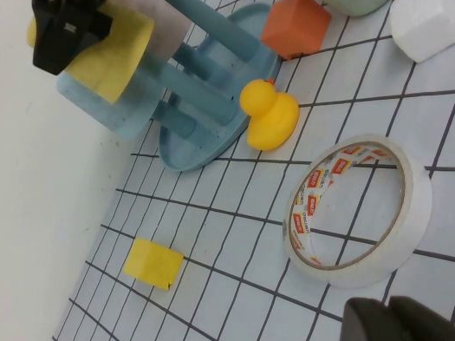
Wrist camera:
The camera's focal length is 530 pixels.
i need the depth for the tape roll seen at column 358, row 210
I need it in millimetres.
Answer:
Estimated at 329 mm.
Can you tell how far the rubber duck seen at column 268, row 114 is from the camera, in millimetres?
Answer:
Looks like 413 mm.
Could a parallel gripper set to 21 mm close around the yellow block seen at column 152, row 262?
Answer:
no
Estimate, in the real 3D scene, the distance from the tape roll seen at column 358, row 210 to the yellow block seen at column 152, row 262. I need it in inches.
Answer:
The distance is about 7.6 in.
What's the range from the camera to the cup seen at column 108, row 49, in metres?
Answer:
I'd estimate 0.407 m.
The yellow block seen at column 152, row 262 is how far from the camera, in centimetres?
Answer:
The camera is 46.0 cm from the yellow block seen at column 152, row 262.
